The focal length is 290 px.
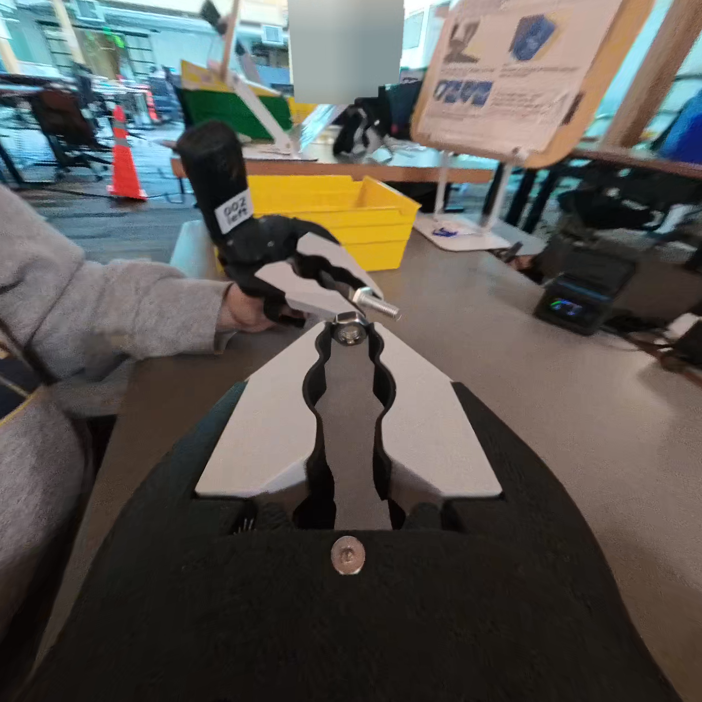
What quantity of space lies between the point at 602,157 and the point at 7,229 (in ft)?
6.976

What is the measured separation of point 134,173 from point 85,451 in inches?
136.48

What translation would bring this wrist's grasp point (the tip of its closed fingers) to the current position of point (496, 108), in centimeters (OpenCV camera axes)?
(26.0, -41.9, 37.2)

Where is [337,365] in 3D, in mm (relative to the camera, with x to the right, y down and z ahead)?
(-14, 15, 315)

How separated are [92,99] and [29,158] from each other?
998mm

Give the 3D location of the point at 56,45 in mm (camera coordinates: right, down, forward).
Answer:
(-4452, -4623, 4452)

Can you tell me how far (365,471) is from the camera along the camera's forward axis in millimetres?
228

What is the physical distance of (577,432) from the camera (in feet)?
0.880

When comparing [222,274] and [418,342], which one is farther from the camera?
[222,274]

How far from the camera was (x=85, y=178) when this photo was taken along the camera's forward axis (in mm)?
3296

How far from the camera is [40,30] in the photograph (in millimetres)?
4349

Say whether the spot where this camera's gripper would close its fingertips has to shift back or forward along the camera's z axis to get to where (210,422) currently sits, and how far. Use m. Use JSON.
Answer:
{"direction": "back", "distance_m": 0.072}

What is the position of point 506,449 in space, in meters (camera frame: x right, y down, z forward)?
(0.038, 0.024, 0.073)

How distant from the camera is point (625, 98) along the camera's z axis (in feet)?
6.645

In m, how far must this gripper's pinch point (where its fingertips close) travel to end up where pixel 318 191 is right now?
0.496

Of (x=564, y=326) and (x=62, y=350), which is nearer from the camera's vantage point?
(x=62, y=350)

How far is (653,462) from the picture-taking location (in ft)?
0.823

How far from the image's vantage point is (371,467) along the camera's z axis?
229mm

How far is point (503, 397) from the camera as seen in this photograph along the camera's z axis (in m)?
0.296

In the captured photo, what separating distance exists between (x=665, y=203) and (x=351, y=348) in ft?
8.201

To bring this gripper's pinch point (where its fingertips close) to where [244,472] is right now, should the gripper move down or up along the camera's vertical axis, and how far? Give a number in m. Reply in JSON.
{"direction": "down", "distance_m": 0.041}

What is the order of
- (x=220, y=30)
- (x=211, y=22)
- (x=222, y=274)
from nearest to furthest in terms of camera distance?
(x=222, y=274) → (x=220, y=30) → (x=211, y=22)

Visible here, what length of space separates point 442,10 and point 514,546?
22.446ft

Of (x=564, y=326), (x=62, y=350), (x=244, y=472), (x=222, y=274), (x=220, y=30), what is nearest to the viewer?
(x=244, y=472)

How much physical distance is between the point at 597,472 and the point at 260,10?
693.2 cm

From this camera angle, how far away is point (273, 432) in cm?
7.8

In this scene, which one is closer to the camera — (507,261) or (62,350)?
(62,350)
